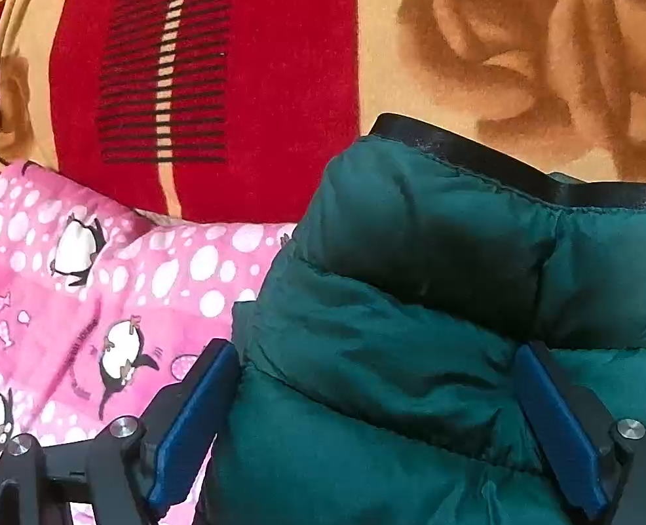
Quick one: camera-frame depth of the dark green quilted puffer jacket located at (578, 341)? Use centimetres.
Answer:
10.9 centimetres
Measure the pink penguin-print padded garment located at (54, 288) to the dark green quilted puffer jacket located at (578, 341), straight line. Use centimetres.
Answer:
30.5 centimetres
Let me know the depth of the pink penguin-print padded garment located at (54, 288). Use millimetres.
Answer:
243 millimetres
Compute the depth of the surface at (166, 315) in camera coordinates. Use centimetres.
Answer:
20.7 centimetres
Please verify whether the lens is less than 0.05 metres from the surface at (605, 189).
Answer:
No
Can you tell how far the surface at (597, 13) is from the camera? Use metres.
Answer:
0.143 metres
